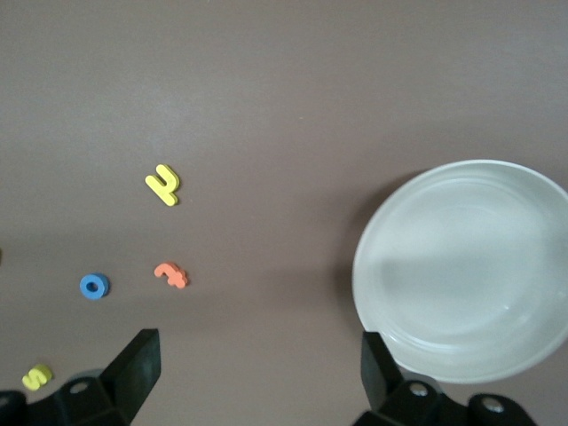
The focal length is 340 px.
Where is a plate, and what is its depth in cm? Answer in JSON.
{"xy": [460, 265], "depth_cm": 30.9}
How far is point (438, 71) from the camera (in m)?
0.285
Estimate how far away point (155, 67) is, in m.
0.297
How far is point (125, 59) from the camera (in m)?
0.297
